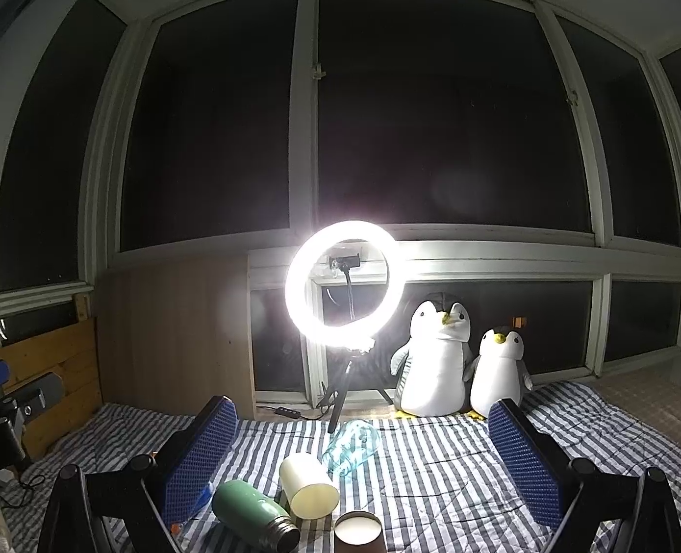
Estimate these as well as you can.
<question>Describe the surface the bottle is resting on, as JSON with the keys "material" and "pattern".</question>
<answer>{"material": "cloth", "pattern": "striped"}</answer>
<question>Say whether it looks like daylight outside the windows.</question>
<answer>No, it's dark outside.</answer>
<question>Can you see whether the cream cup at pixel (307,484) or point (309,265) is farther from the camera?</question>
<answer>point (309,265)</answer>
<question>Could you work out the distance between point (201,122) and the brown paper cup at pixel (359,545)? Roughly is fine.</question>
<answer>1.02 m</answer>
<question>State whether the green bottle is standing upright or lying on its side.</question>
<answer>Lying on its side</answer>
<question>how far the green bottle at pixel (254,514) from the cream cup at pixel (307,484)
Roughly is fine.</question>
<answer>0.09 m</answer>
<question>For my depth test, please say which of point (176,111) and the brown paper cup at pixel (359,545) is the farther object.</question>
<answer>point (176,111)</answer>
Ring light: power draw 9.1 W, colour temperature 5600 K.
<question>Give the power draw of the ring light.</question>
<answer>9.1 W</answer>
